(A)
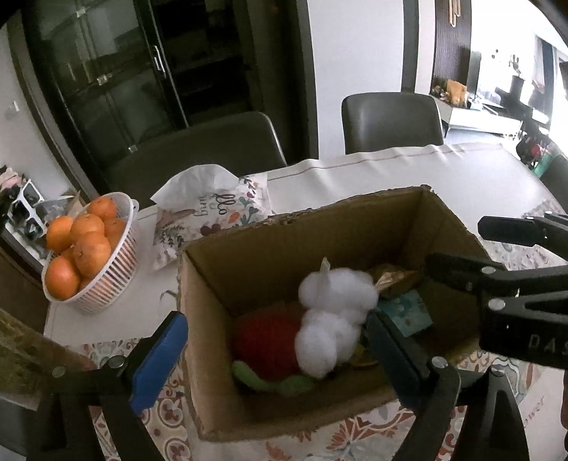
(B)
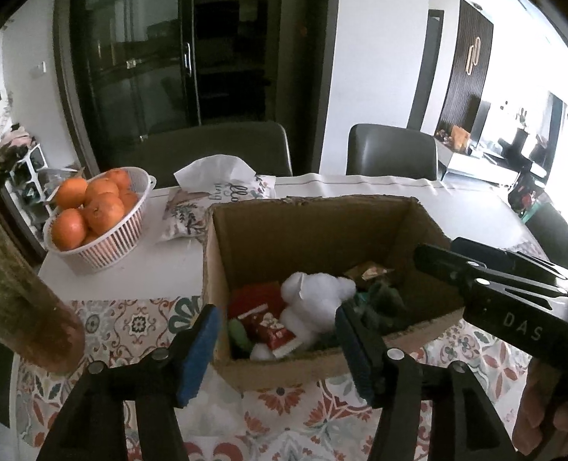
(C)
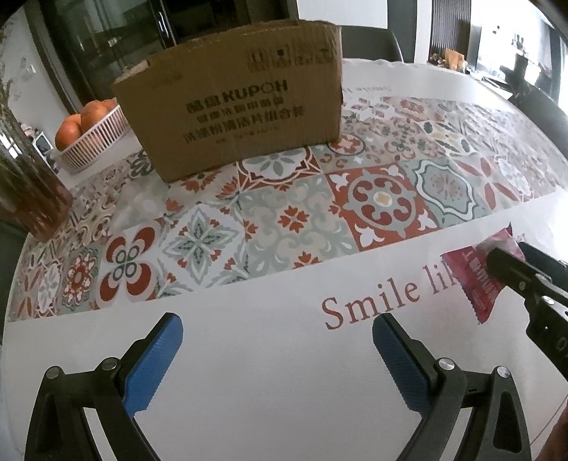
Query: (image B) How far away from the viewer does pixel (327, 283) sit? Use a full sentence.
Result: The distance from the camera to pixel (327, 283) comes out to 0.214 m.
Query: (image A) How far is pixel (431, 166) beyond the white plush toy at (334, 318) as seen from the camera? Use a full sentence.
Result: The depth offset of pixel (431, 166) relative to the white plush toy at (334, 318) is 0.283 m.
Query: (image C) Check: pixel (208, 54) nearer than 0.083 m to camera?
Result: no
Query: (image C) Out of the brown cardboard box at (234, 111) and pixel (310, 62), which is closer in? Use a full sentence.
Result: Measured from the camera, the closer of the brown cardboard box at (234, 111) and pixel (310, 62) is pixel (310, 62).
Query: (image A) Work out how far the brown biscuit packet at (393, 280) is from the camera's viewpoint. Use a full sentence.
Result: The brown biscuit packet at (393, 280) lies at roughly 0.224 m from the camera.
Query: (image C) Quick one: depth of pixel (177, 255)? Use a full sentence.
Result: Measured from the camera, pixel (177, 255) is 0.211 m away.
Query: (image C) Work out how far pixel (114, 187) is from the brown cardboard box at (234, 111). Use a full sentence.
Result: A straight line from pixel (114, 187) to the brown cardboard box at (234, 111) would be 0.239 m long.
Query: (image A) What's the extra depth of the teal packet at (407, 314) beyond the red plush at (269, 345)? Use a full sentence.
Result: The range offset of the teal packet at (407, 314) beyond the red plush at (269, 345) is 0.036 m.
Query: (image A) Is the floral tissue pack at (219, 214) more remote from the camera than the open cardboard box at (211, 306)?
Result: yes
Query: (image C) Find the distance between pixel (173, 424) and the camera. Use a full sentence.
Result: Along the camera's viewing axis, pixel (173, 424) is 0.121 m out.
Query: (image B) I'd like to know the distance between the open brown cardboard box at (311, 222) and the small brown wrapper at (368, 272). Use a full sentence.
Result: The actual distance between the open brown cardboard box at (311, 222) and the small brown wrapper at (368, 272) is close to 0.096 m.
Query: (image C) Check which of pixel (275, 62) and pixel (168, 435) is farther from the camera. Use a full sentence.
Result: Between pixel (275, 62) and pixel (168, 435), the more distant from the lens is pixel (275, 62).
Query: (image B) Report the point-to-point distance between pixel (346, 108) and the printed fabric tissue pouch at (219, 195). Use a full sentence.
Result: The actual distance between pixel (346, 108) and the printed fabric tissue pouch at (219, 195) is close to 1.179 m.
